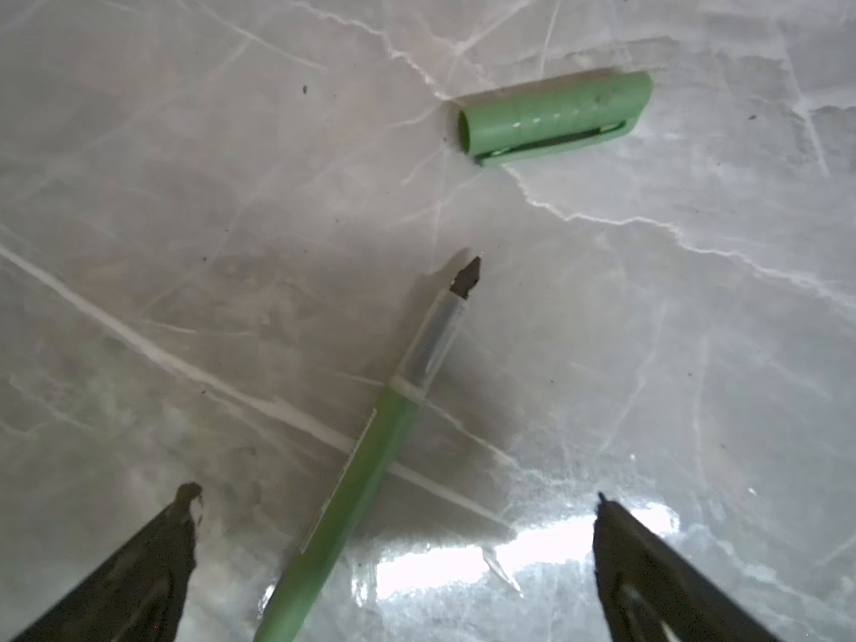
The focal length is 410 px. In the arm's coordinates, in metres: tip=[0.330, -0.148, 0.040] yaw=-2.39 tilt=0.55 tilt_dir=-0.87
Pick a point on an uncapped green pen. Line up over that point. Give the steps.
Uncapped green pen: at (369, 460)
Spot straight below the gripper: (386, 484)
Gap right in the image ≈ -0.005 m
Gap up in the image ≈ 0.009 m
Image right, in the arm's axes = (cos(yaw), sin(yaw)) = (cos(-2.39), sin(-2.39)) = (-0.731, -0.683)
Image up, in the arm's axes = (-sin(yaw), cos(yaw)) = (0.683, -0.731)
Move = gap right × image right + gap up × image up = -0.005 × (-0.731, -0.683) + 0.009 × (0.683, -0.731) = (0.010, -0.003) m
Target = tip + move = (0.330, -0.148) + (0.010, -0.003) = (0.340, -0.151) m
Distance to move = √(0.010² + (-0.003)²) = 0.010 m
Lined up to begin with (within 0.02 m)? 0.010 < 0.02, so yes
